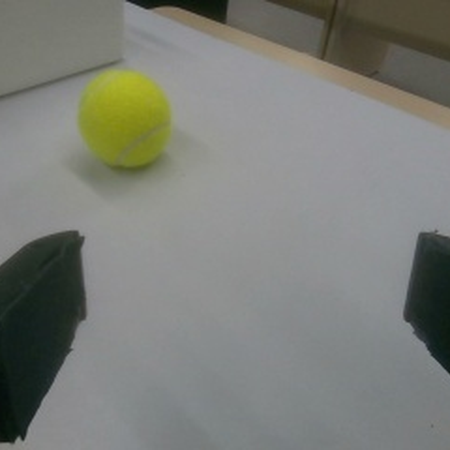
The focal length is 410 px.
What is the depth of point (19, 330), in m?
0.066
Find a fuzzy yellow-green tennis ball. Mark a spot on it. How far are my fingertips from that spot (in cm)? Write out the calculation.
Where the fingertips would meet: at (239, 248), depth ~ 11.2 cm
Fuzzy yellow-green tennis ball: at (124, 107), depth ~ 26.2 cm
Ahead = object depth - fingertip depth = 26.2 - 11.2 = 15.0 cm
Right of the fingertips ~ -6.2 cm
Down from the fingertips ~ -8.2 cm
Straight-line distance = sqrt(ahead**2 + right**2 + down**2) = sqrt(15.0**2 + (-6.2)**2 + (-8.2)**2) = 18.2 cm
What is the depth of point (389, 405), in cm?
18.9
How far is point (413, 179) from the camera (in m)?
0.317
